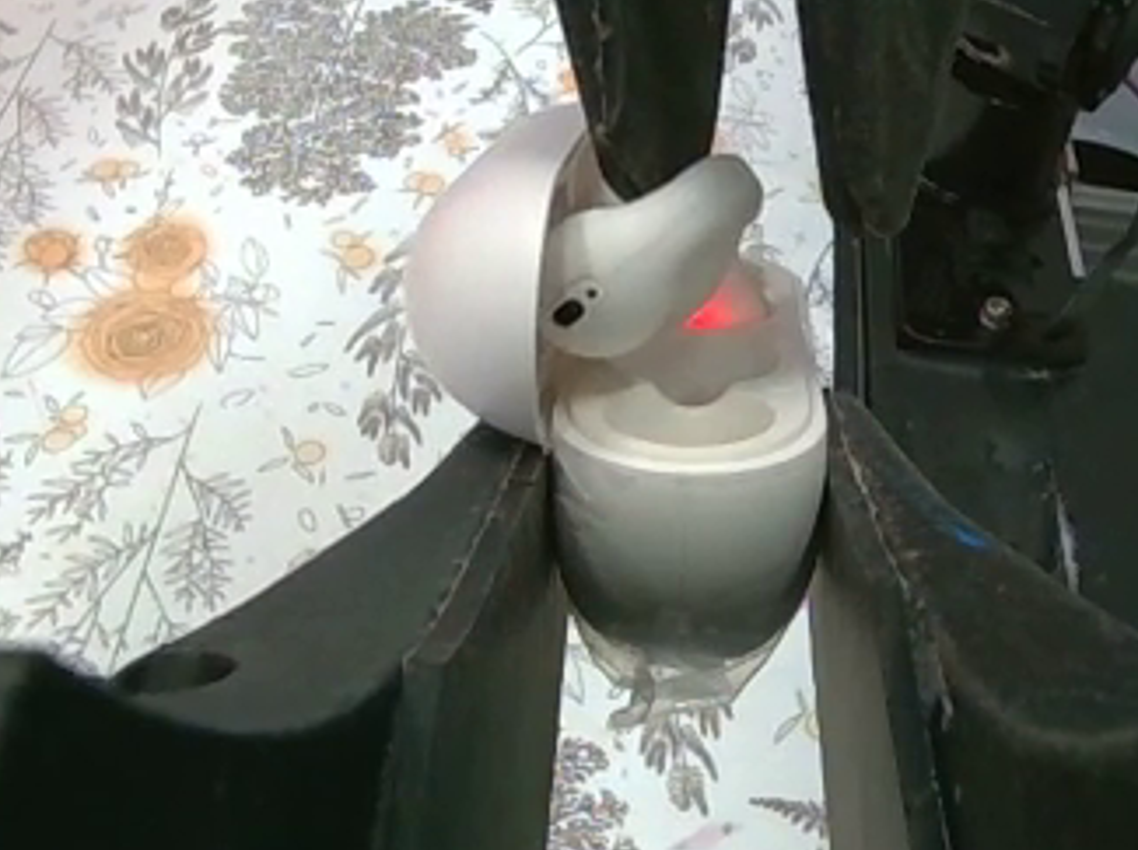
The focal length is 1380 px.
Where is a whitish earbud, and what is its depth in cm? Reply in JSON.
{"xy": [635, 271], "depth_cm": 11.5}
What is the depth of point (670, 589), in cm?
11.1
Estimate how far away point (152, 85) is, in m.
0.554
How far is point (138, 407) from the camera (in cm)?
43.9
